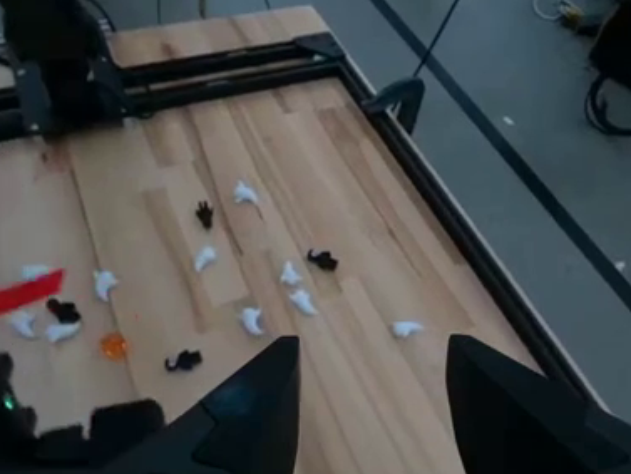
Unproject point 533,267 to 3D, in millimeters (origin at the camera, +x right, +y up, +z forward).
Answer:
(704, -99, 1754)

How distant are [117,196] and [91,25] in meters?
0.20

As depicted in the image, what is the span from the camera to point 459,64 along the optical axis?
2.40 meters

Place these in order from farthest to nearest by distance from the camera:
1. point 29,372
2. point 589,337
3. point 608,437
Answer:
1. point 589,337
2. point 29,372
3. point 608,437

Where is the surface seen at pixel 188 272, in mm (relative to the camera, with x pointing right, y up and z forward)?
(-136, -38, 587)

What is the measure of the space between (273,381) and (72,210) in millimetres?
602

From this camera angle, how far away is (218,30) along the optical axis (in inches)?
33.75

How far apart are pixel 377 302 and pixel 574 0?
9.479 feet

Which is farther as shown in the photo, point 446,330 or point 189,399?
point 446,330

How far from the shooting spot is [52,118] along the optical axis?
672 mm

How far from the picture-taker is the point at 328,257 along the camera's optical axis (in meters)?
0.61

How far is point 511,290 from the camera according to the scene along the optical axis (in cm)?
61.2

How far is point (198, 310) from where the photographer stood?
56.0cm

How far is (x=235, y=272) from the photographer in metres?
0.59

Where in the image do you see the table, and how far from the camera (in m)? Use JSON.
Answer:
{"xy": [225, 270], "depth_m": 0.595}

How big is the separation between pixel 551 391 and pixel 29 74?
0.78 m

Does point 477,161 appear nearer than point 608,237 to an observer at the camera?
No

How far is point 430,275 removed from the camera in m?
0.62
